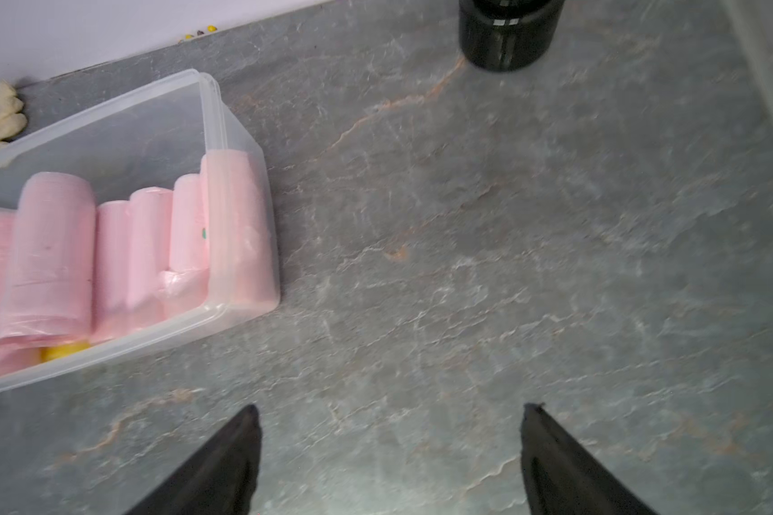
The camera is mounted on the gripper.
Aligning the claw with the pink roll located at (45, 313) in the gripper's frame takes 26.3 cm left and 5.3 cm down.
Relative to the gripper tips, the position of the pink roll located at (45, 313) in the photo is higher.
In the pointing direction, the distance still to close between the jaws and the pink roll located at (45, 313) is 12.4 cm.
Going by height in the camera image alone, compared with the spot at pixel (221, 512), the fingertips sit higher.
